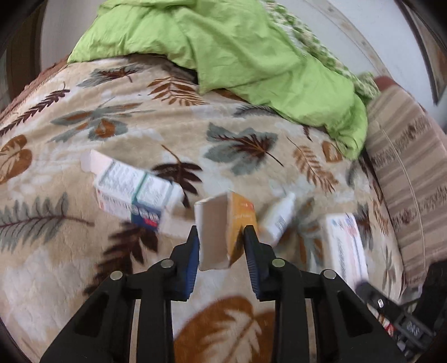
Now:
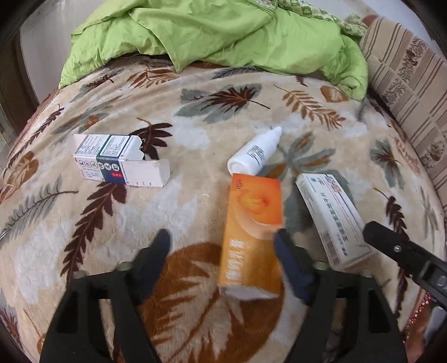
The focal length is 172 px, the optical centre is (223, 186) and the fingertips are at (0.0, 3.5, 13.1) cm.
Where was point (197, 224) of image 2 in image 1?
[228, 280]
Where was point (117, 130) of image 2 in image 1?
[140, 156]
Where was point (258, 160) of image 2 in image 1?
[281, 230]
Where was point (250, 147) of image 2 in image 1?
[276, 217]
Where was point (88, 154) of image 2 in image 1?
[120, 193]
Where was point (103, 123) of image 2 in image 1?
[123, 140]
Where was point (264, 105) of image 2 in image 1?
[279, 162]
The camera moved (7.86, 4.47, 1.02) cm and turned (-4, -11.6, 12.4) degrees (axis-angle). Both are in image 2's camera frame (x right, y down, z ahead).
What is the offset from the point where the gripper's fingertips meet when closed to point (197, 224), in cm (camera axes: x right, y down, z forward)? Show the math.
In image 1: (228, 280)
Lens distortion: noticeable, but triangulation still works here
Without the rotation = (228, 280) rotated by (4, 11.6, -12.4) degrees = (282, 261)
Shift in x = 282 − 197 = 85 px
Pixels from centre = 282 − 223 = 59 px
Depth = (focal length × move right − pixels from centre × move ahead) ÷ shift = (172 × 7.86 − 59 × 1.02) ÷ 85 = (1351.92 − 60.18) ÷ 85 = 1291.74 ÷ 85 = 15.2 cm
Right of the camera = (x − centre x) × depth ÷ focal length = (197 − 223) × 15.2 ÷ 172 = -2.3 cm
Down from the camera = (y − centre y) × depth ÷ focal length = (224 − 186) × 15.2 ÷ 172 = 3.4 cm
Offset = (right, down, depth) − fingertips = (-2.3, 3.4, 15.2) − (0.0, 3.5, 13.1) = (-2.3, -0.1, 2.1) cm
Between the fingers? no
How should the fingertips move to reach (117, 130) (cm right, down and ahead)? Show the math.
In image 1: (140, 156)
Lens distortion: too large to triangulate
Depth ≈ 20.0 cm
Right of the camera ≈ -14.8 cm
Down from the camera ≈ -7.9 cm
Offset = (right, down, depth) − fingertips = (-14.8, -7.9, 20.0) − (0.0, 3.5, 13.1) = (-14.8, -11.4, 6.9) cm
Between the fingers? no
